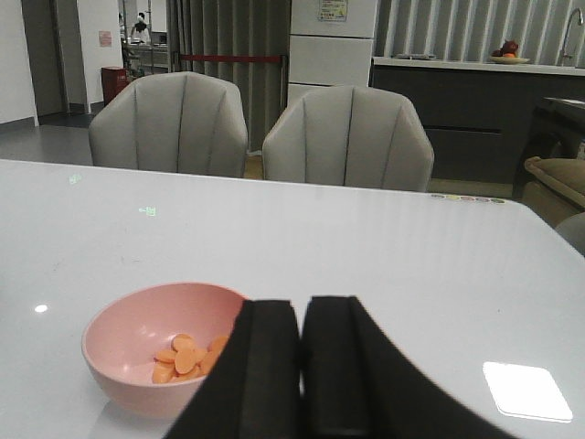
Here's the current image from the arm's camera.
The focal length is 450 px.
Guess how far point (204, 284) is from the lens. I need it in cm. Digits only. 42.1
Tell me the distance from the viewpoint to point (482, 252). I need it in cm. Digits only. 65.2
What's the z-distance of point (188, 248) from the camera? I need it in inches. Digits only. 24.5
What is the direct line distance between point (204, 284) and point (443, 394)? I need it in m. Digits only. 0.362
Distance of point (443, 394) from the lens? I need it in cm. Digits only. 7.7
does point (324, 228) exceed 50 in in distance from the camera Nope.
